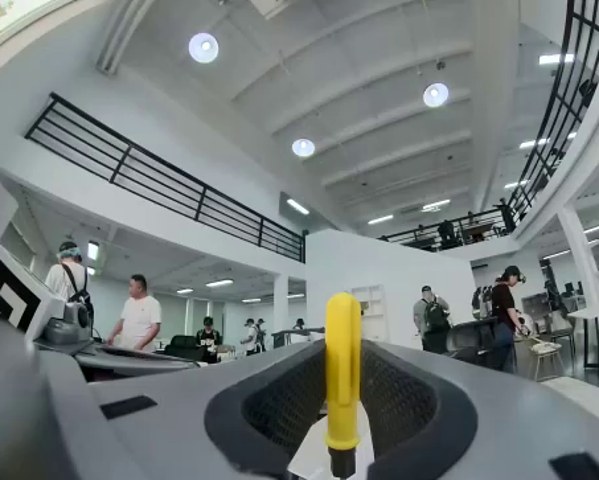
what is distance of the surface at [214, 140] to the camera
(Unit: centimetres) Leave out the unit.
414.8

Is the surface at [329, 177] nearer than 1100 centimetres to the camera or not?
Yep

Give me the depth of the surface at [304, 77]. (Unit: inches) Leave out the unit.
149.2

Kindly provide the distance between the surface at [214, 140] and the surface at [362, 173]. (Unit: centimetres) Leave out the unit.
450.5

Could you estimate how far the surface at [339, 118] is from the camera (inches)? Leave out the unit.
184.6

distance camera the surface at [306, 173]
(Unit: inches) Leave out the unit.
251.9

